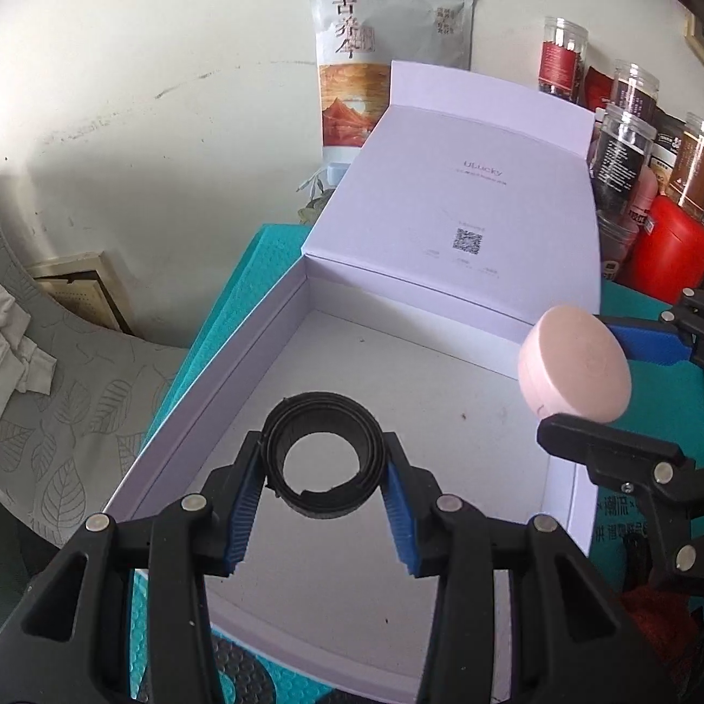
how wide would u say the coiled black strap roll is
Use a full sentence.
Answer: The width of the coiled black strap roll is 4.1 cm.
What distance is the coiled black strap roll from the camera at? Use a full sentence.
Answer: The camera sees the coiled black strap roll at a depth of 11.8 cm.
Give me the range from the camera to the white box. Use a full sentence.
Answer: The depth at the white box is 24.3 cm.
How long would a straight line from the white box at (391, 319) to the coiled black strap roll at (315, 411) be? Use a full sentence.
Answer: Taking depth into account, the white box at (391, 319) and the coiled black strap roll at (315, 411) are 14.3 cm apart.
